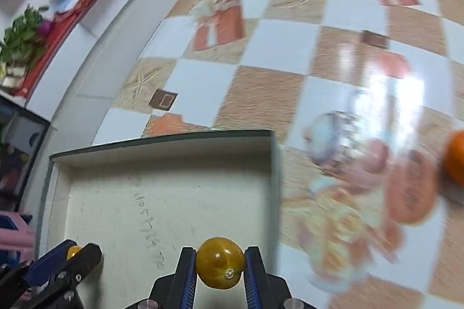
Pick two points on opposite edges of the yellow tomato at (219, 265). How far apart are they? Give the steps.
True size ≈ 2.3 cm
Edges: (215, 288), (224, 238)
Size in pixels = sqrt((224 - 215)^2 + (288 - 238)^2) = 51 px
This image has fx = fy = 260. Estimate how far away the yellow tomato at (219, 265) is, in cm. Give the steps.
Distance = focal length * true size / size in pixels = 260 * 2.3 / 51 = 11.7 cm
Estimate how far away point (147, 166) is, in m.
0.21
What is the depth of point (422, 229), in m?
0.13
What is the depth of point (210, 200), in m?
0.19
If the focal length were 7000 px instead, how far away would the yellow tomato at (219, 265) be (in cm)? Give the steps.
Distance = focal length * true size / size in pixels = 7000 * 2.3 / 51 = 315.7 cm
